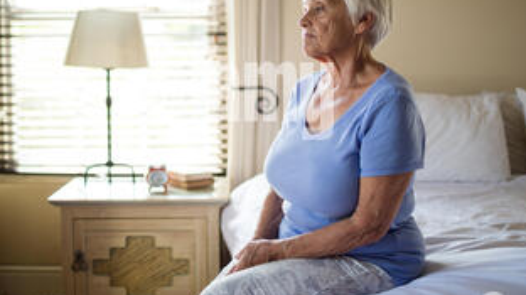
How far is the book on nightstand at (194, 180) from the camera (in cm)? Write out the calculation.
Endpoints: (167, 180), (214, 182)
Physical span ≈ 21.1 cm
Span in pixels = √((214 - 167)² + (182 - 180)²) = 47 px
Focal length ≈ 570 px
Distance = focal length · physical span / span in pixels = 570 · 21.1 / 47 = 255.9 cm
